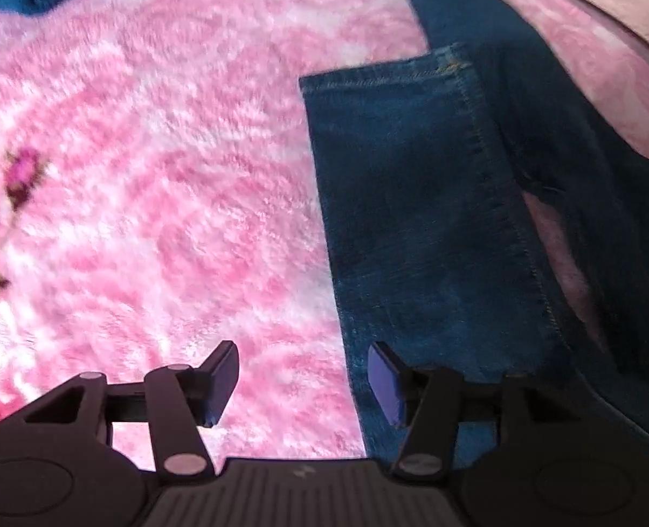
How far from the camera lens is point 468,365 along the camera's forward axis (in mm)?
210

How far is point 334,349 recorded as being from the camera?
8.24 inches

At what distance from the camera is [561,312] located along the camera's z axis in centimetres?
22.5

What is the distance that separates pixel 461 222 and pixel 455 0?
0.188 m

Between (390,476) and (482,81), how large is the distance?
0.273 meters

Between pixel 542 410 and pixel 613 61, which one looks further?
pixel 613 61

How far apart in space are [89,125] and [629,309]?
394 millimetres

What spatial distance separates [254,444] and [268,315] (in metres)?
0.069

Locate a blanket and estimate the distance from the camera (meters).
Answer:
(139, 135), 0.237 meters

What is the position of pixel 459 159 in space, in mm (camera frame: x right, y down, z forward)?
(90, -68, 251)

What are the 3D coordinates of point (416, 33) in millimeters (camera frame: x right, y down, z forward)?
(84, -202, 305)

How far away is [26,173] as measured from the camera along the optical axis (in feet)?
0.708

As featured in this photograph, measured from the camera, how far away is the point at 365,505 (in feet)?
0.171

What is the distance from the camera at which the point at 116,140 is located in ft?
0.766

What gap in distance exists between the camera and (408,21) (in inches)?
12.19

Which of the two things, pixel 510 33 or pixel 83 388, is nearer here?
pixel 83 388

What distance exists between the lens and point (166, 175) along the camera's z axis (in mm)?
230

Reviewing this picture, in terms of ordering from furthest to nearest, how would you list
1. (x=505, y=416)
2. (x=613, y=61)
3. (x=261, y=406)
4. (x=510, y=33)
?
(x=613, y=61), (x=510, y=33), (x=261, y=406), (x=505, y=416)
